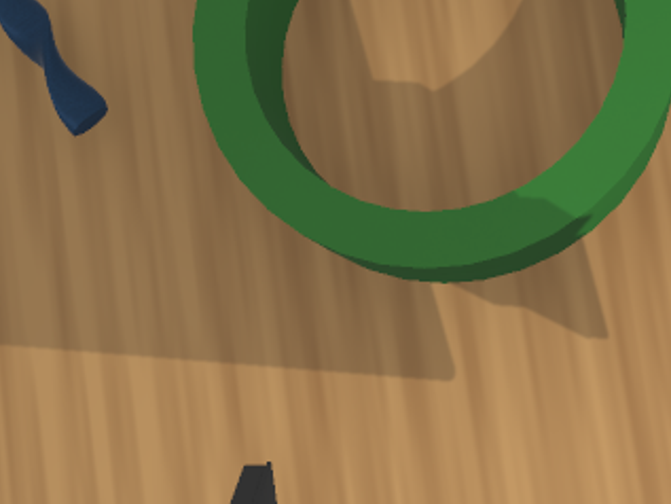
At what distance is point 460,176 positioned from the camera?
22.4 cm

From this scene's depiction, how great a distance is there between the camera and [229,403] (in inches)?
9.04

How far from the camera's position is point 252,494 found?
6.46 inches

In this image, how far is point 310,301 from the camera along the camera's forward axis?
0.228 meters

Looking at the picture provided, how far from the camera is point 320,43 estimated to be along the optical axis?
0.777 feet
